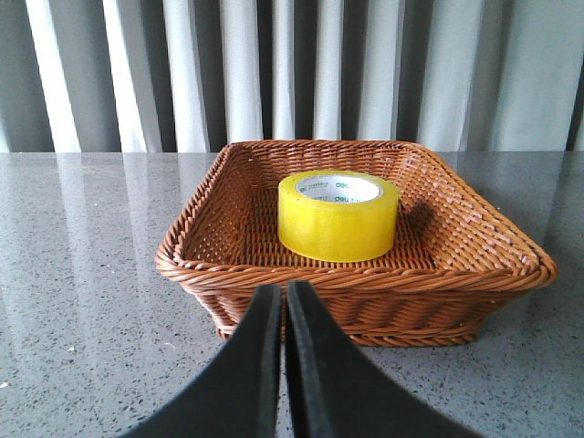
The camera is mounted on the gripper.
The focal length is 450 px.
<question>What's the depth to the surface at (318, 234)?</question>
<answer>About 0.374 m from the camera.</answer>
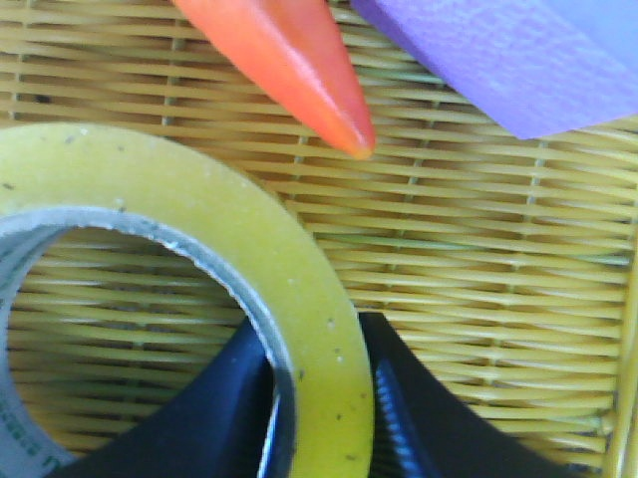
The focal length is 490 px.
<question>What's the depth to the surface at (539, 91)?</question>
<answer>About 0.102 m from the camera.</answer>
